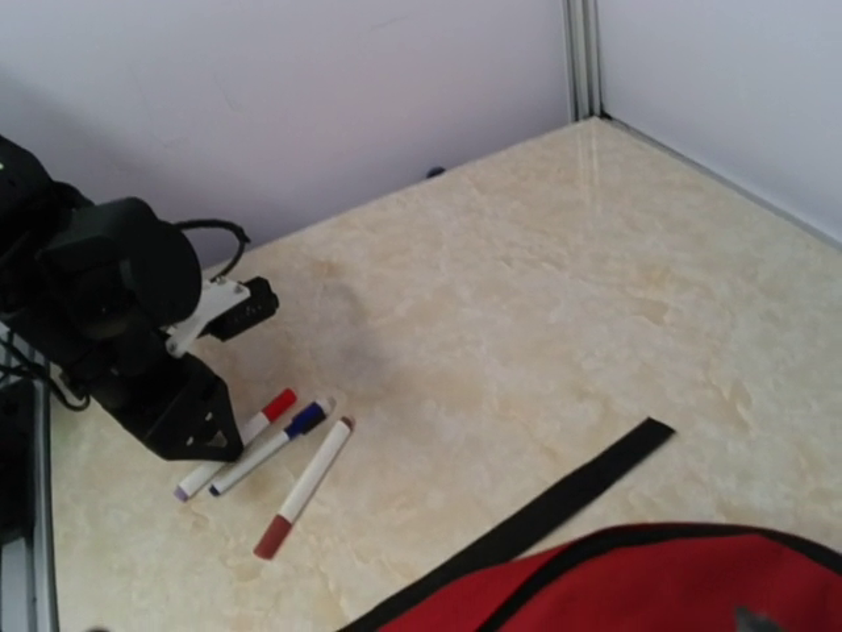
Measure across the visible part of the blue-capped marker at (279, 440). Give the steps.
True size: about 12.0 cm
Opposite edges: (211, 492), (334, 399)
Size in the image = sqrt((334 - 211)^2 + (492 - 399)^2) = 154 px
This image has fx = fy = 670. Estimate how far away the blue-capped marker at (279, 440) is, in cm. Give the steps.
Distance = focal length * true size / size in the image = 670 * 12.0 / 154 = 52.2 cm
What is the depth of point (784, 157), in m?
0.60
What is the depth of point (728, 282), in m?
0.55
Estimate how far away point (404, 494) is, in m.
0.45
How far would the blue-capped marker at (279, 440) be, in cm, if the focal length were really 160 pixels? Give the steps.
Distance = focal length * true size / size in the image = 160 * 12.0 / 154 = 12.5 cm
